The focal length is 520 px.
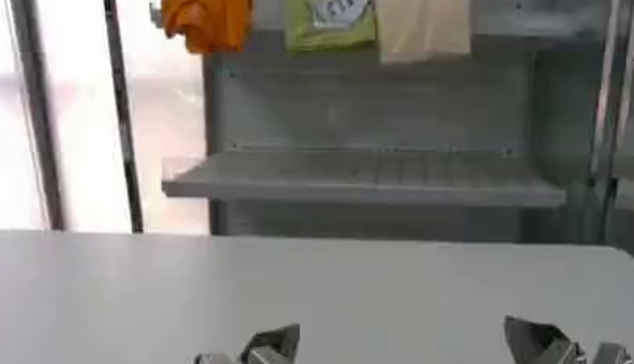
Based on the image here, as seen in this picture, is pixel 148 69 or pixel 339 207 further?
pixel 148 69

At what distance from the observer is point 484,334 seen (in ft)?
1.310

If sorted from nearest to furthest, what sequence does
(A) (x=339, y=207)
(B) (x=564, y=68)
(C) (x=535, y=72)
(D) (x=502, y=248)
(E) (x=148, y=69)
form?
1. (D) (x=502, y=248)
2. (B) (x=564, y=68)
3. (C) (x=535, y=72)
4. (A) (x=339, y=207)
5. (E) (x=148, y=69)

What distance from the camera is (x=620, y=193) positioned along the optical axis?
42.28 inches

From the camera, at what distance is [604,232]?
0.983 metres

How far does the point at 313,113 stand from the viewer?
1519 millimetres

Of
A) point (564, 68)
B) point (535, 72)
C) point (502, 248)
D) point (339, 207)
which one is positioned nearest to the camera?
point (502, 248)

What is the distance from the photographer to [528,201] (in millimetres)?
1102

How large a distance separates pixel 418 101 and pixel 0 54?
1419mm

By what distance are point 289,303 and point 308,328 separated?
51mm

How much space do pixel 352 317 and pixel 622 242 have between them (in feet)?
4.168

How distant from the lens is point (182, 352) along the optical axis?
0.396 metres

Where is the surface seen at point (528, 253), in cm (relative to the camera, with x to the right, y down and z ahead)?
(24.3, 8.1, 56.9)

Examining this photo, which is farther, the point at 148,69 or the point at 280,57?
the point at 148,69

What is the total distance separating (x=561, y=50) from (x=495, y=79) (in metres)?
0.223

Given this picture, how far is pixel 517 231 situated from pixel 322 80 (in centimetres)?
70.1

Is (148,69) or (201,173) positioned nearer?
(201,173)

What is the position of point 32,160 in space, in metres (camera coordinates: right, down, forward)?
(-0.986, -0.068, 1.986)

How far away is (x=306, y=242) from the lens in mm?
624

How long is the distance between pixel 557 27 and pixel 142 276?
936mm

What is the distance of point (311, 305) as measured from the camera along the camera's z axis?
18.22 inches

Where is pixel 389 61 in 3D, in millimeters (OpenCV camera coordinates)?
(152, -244, 1077)

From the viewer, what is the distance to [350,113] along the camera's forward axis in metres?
1.500
